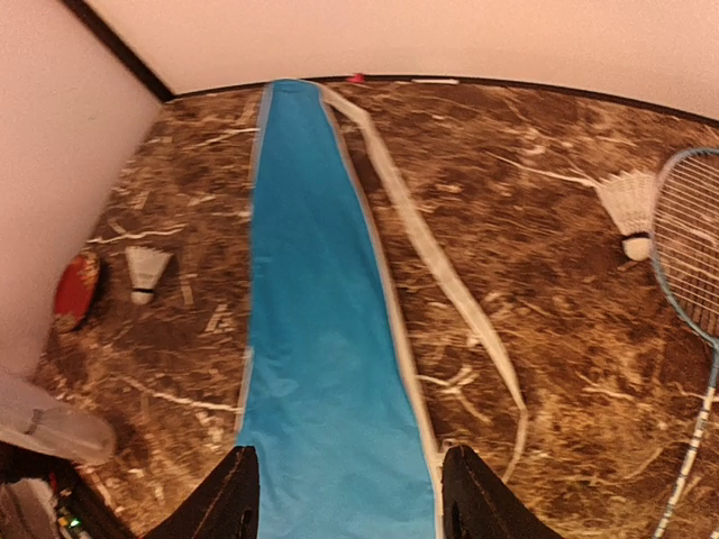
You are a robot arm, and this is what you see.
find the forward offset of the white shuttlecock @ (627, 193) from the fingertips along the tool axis 22.6 centimeters
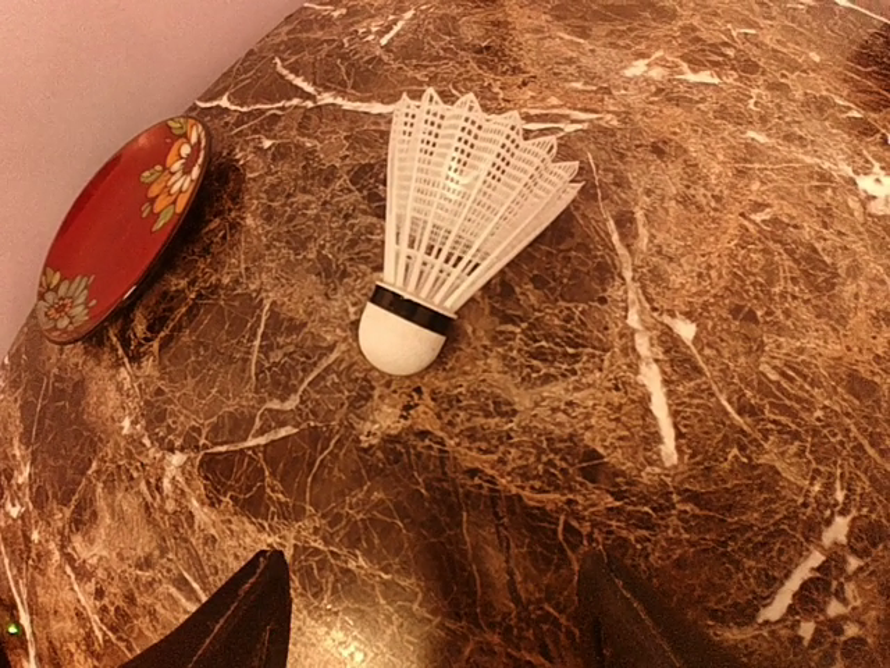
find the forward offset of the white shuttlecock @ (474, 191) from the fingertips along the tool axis 6.7 centimeters
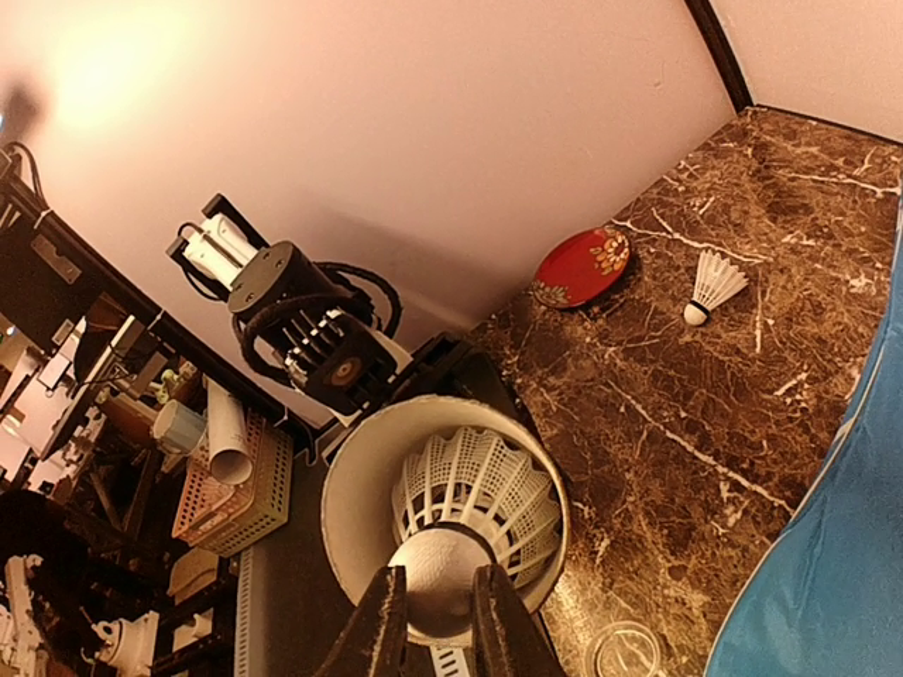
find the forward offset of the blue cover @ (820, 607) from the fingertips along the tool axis 6.8 centimeters
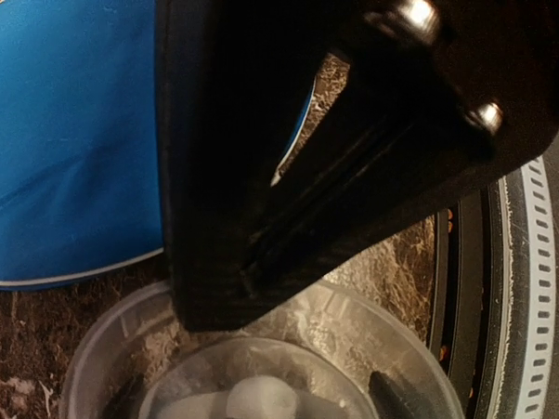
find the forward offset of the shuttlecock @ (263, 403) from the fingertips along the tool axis 1.3 centimeters
